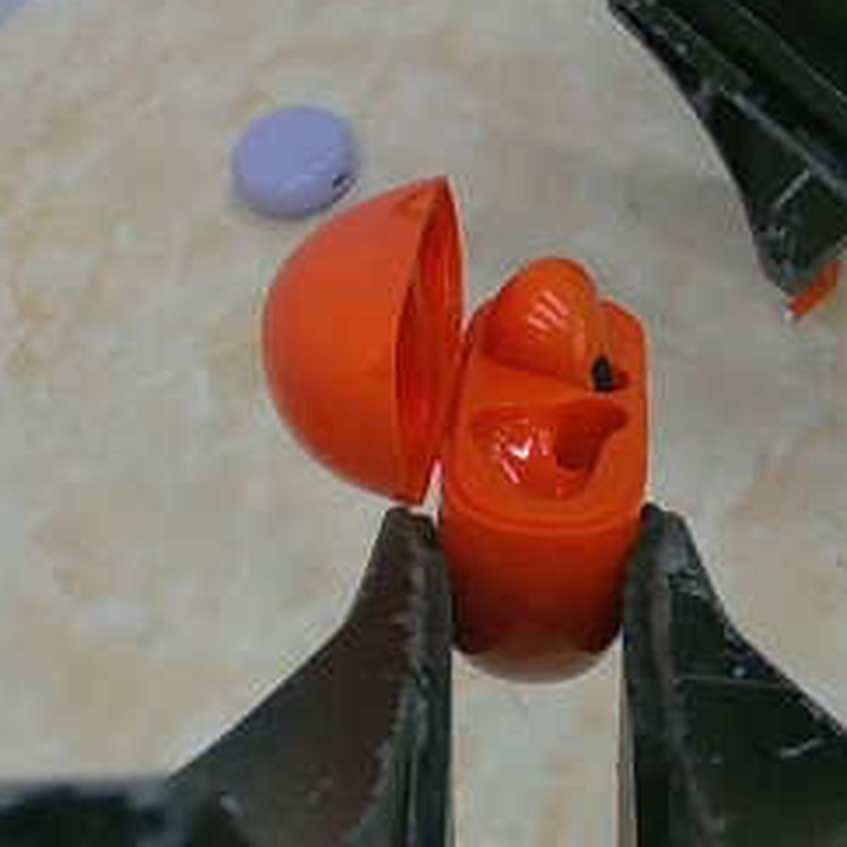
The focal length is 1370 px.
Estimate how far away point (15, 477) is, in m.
0.484
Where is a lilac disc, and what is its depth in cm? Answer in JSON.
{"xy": [292, 159], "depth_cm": 52.8}
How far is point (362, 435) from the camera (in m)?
0.125
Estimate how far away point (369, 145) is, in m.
0.551
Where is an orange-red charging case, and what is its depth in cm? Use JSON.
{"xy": [383, 390], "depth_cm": 12.3}
